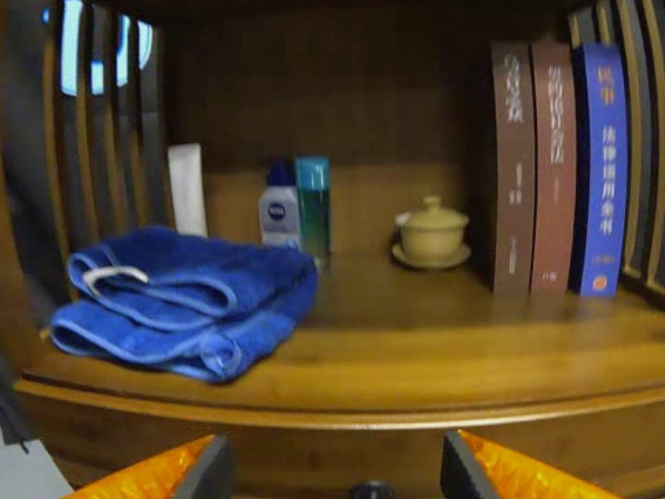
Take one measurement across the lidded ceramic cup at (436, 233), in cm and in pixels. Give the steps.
Physical size ~ 7.6 cm
Endpoints: (395, 233), (465, 233)
Apparent size = 465 - 395 = 70 px
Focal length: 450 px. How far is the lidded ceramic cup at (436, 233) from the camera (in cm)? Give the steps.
Distance = focal length * physical size / apparent size = 450 * 7.6 / 70 = 48.9 cm
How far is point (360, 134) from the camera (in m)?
0.54
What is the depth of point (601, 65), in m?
0.32
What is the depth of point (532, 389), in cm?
24.0
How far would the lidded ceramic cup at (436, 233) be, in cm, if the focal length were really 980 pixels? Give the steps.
Distance = focal length * physical size / apparent size = 980 * 7.6 / 70 = 106.4 cm
